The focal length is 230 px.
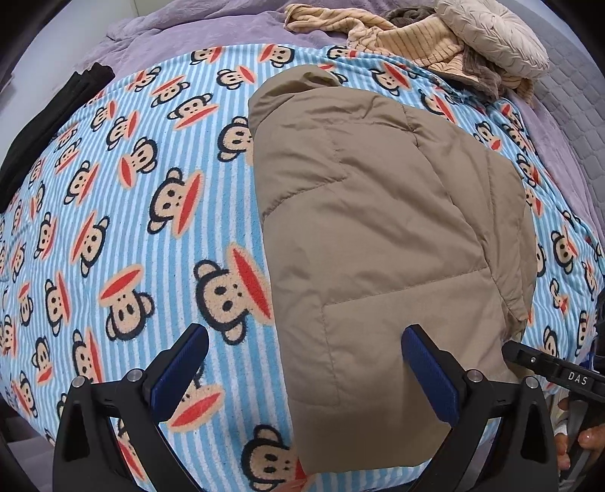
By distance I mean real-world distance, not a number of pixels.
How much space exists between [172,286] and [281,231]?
5.26 inches

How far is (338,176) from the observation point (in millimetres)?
147

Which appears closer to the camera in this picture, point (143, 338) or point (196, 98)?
point (143, 338)

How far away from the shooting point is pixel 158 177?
9.45 inches

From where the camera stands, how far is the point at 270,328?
204mm

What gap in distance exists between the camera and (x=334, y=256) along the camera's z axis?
133 millimetres

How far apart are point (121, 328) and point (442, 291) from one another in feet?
0.949

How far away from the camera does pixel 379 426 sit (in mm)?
107

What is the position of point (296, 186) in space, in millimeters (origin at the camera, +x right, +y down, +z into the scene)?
(-6, -50, 155)

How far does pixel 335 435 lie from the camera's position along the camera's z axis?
0.113 meters

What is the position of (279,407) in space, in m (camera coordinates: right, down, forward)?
(-0.023, 0.134, 0.179)

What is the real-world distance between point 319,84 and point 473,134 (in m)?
0.290

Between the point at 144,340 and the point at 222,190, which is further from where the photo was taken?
the point at 222,190

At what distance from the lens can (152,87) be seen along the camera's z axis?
285 mm

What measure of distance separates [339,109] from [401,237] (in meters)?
0.119

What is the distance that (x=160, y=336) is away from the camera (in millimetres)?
189

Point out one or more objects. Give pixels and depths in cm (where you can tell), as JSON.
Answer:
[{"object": "black garment", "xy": [45, 125]}, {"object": "cream cushion", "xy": [491, 34]}, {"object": "tan padded jacket", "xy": [378, 211], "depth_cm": 13.6}, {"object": "purple bedspread", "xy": [188, 30]}, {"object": "blue striped monkey-print blanket", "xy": [113, 189], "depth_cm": 23.2}]
